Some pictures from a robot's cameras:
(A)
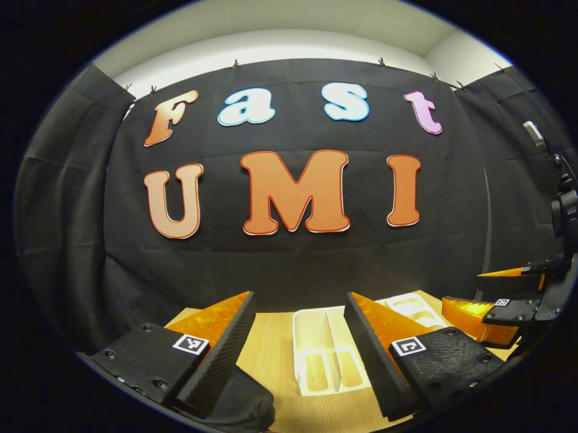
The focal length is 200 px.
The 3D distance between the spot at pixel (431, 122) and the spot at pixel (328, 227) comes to 736 millimetres.
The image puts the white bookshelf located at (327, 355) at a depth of 424 millimetres.
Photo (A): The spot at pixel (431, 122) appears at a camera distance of 599 millimetres.
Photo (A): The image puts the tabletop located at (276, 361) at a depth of 408 millimetres.
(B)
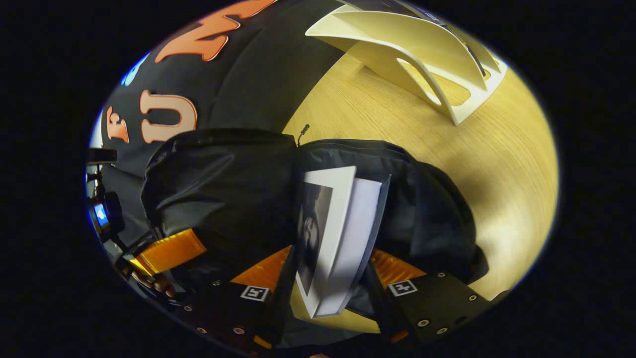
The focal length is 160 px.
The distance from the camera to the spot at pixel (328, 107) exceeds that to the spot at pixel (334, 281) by 277 millimetres.
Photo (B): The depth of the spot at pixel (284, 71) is 387 millimetres.
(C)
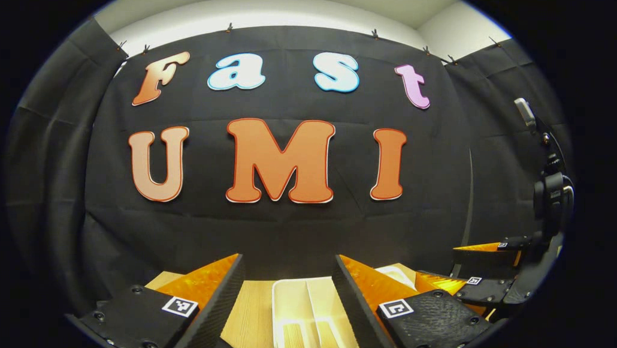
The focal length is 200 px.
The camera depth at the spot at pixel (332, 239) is 709 millimetres.
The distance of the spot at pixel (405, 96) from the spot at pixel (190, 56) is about 977 millimetres.
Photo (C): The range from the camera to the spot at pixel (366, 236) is 718 millimetres.
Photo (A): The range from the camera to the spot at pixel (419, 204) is 646 millimetres.
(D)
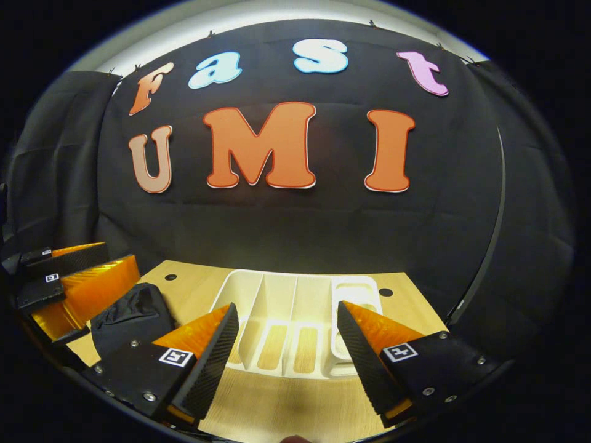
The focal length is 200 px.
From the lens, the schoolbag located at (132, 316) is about 318 millimetres away.
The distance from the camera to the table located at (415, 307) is 466 millimetres.
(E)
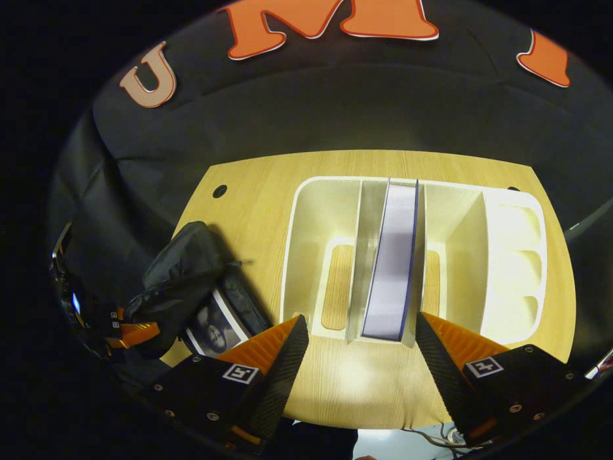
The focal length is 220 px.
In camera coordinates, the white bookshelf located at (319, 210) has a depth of 329 millimetres.
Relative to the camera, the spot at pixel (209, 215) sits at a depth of 575 millimetres.
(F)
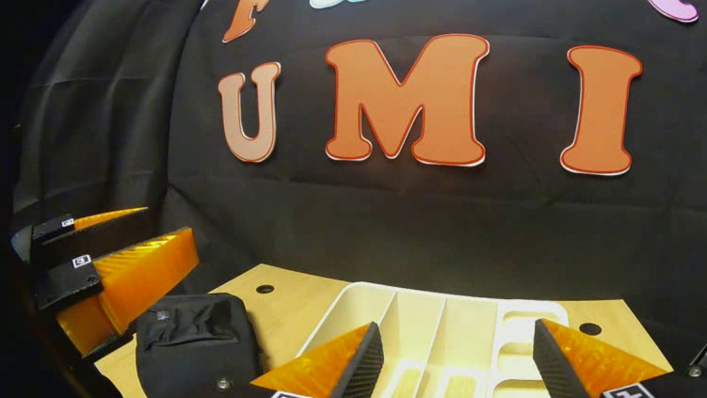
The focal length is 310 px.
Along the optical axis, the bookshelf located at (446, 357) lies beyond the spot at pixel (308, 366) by 315 millimetres.
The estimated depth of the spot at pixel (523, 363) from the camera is 252 millimetres.
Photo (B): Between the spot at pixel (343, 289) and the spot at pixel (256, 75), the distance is 596 millimetres.
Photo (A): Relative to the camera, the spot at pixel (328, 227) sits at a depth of 666 millimetres.
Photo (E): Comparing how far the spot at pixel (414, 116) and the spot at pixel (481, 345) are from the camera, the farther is the spot at pixel (414, 116).
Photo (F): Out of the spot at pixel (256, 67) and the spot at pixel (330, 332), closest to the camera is the spot at pixel (330, 332).
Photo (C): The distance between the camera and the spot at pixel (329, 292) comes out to 455 millimetres.
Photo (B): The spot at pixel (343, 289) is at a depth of 92 millimetres.
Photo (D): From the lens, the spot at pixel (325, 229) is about 613 millimetres away.
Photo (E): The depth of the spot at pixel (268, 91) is 347 millimetres.
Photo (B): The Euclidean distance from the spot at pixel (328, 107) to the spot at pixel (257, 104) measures 284 millimetres.
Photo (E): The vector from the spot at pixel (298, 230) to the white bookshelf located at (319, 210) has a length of 61 millimetres.
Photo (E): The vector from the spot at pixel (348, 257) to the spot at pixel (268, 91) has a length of 426 millimetres.
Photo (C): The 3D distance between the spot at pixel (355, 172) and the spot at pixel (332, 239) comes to 307 millimetres.
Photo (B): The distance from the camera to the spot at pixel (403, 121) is 194 millimetres.
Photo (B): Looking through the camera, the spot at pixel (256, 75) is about 365 millimetres away.
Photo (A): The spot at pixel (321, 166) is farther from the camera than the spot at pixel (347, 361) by 265 millimetres.
